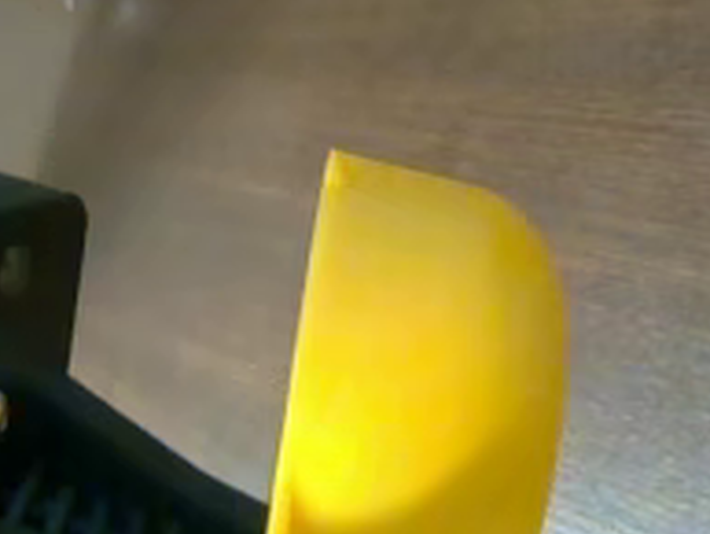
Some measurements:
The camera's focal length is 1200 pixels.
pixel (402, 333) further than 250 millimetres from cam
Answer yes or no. No.
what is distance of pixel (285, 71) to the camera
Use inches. 21.0 inches.
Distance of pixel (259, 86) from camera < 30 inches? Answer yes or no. Yes.
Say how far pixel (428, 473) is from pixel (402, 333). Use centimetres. 1.2 centimetres.
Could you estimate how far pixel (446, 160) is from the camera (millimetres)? 411 millimetres.
